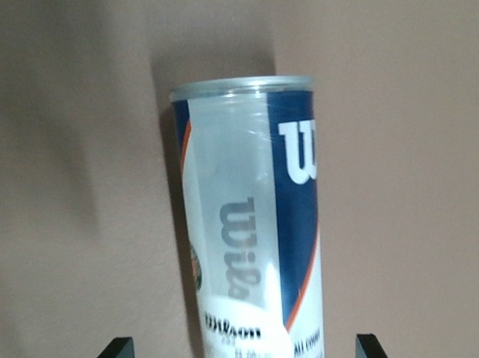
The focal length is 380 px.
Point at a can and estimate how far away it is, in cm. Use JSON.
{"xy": [249, 251], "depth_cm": 17.1}
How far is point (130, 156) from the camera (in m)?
0.210
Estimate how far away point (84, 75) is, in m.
0.195
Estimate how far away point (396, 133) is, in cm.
25.7
